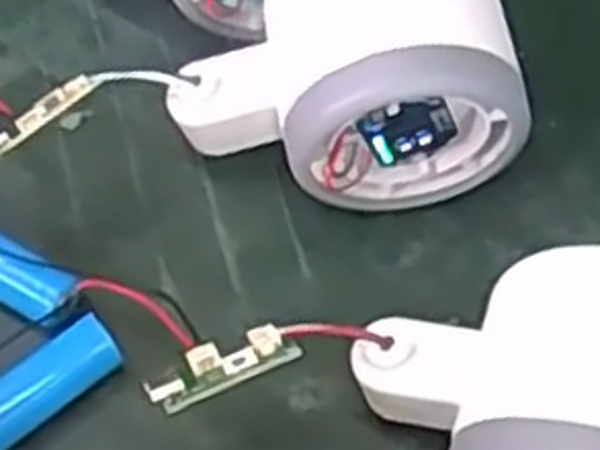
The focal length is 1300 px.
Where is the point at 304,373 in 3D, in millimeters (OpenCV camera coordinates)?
(1, 36, 313)

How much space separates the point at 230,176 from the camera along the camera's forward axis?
1.109 feet

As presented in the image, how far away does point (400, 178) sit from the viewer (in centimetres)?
32.8

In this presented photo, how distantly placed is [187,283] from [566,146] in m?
0.108

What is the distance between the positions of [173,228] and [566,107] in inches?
4.39

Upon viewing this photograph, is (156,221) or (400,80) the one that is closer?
(400,80)

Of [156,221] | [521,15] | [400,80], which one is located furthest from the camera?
[521,15]

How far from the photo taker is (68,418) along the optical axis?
31.0 centimetres

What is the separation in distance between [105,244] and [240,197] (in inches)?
1.43

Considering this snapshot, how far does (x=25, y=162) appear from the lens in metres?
0.337

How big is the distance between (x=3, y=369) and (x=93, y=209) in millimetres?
52

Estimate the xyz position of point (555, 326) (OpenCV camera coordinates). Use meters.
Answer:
(0.055, 0.022, 0.280)

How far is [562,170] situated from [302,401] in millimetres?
95

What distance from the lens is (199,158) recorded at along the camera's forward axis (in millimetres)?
338

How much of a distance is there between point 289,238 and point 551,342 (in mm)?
80

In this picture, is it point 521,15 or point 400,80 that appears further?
point 521,15

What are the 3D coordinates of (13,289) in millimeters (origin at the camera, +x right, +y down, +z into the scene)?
(-68, 15, 311)

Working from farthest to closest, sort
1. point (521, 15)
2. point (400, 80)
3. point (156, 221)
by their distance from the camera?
1. point (521, 15)
2. point (156, 221)
3. point (400, 80)

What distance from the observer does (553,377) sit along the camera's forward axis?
282 millimetres

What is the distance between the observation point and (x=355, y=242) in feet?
1.089

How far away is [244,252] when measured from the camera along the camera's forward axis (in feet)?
1.081

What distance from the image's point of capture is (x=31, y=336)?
12.16 inches
